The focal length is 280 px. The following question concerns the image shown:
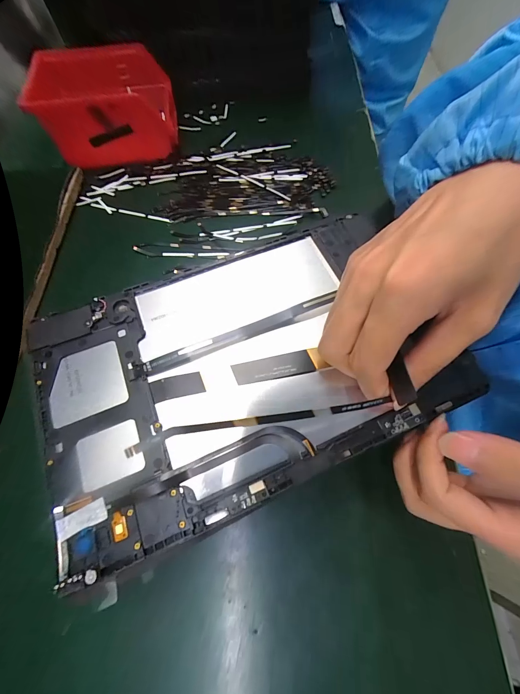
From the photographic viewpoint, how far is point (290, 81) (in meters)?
0.462

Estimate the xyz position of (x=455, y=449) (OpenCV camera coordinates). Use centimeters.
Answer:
(9.7, 5.1, 14.0)

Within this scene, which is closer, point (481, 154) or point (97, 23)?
point (481, 154)

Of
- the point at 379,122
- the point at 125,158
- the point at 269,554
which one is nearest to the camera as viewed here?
the point at 269,554

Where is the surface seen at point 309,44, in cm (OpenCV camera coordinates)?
(6.9, -42.1, 39.2)

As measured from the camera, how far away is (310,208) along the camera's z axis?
0.997 feet

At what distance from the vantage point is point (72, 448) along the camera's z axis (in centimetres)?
14.8

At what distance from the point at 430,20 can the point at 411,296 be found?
870mm

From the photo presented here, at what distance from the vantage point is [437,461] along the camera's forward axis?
0.144m

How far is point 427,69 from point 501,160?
0.921 metres

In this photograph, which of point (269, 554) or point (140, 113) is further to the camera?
point (140, 113)

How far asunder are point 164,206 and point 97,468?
0.283 m

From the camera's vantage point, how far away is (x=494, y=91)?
0.122 m

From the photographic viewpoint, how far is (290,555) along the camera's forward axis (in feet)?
0.634

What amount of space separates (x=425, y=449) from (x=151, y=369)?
15.6 cm

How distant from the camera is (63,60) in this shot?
32.9 cm

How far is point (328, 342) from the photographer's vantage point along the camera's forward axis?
14.7cm

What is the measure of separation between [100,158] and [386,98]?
2.398ft

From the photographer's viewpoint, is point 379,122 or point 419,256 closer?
point 419,256

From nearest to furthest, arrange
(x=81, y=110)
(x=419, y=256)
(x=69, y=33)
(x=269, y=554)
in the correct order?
1. (x=419, y=256)
2. (x=269, y=554)
3. (x=81, y=110)
4. (x=69, y=33)

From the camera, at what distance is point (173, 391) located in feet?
0.526

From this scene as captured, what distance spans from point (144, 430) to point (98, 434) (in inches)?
0.98

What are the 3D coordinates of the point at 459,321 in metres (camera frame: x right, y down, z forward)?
(0.089, -0.011, 0.126)
